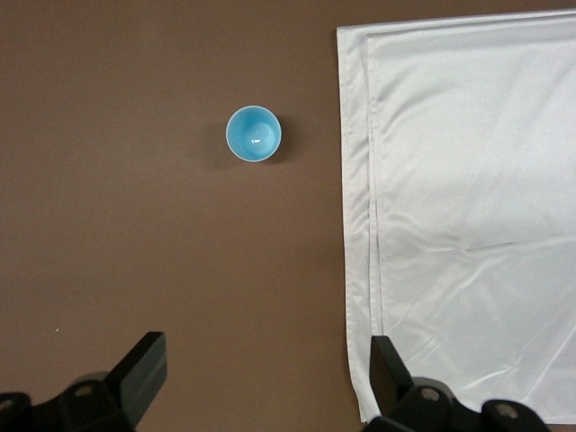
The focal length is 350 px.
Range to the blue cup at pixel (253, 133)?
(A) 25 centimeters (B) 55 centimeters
B
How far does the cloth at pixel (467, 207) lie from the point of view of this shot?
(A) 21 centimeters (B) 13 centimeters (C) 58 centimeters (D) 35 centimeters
C
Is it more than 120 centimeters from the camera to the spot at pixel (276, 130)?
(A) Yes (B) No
B
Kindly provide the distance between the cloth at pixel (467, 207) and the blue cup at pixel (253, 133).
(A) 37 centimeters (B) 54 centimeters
A
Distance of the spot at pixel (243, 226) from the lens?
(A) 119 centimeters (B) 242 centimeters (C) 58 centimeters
C
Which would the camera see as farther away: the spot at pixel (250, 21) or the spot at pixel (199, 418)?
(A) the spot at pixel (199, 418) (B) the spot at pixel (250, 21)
A
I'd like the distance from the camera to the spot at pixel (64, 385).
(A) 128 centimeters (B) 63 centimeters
B
